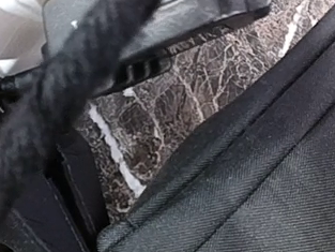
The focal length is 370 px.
Out of pixel [193, 15] and pixel [267, 193], closest to the camera is pixel [193, 15].
Pixel [119, 35] is at a depth of 4.0 centimeters.
Between pixel [149, 128] and pixel [268, 225], the one closer to the camera is pixel [268, 225].
